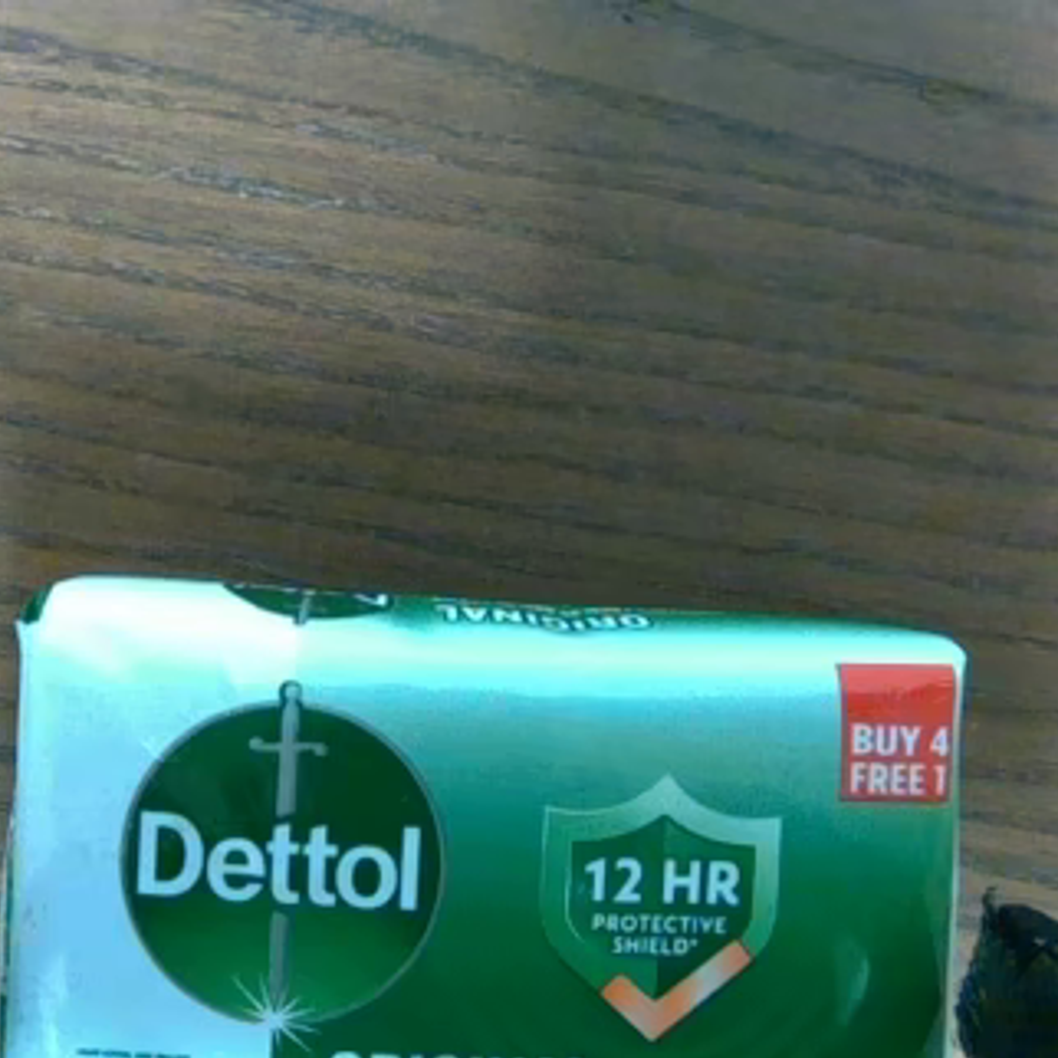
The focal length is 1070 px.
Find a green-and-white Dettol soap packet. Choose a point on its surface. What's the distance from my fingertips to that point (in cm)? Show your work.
Where the fingertips would meet: at (424, 971), depth ≈ 9.5 cm
Green-and-white Dettol soap packet: at (481, 888), depth ≈ 9.1 cm
Ahead = object depth - fingertip depth = 9.1 - 9.5 = -0.4 cm
Right of the fingertips ≈ 0.5 cm
Down from the fingertips ≈ -0.8 cm
Total distance = √(ahead² + right² + down²) = √((-0.4)² + 0.5² + (-0.8)²) = 1.0 cm
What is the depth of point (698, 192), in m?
0.121
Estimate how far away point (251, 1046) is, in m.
0.091
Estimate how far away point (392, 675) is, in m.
0.093
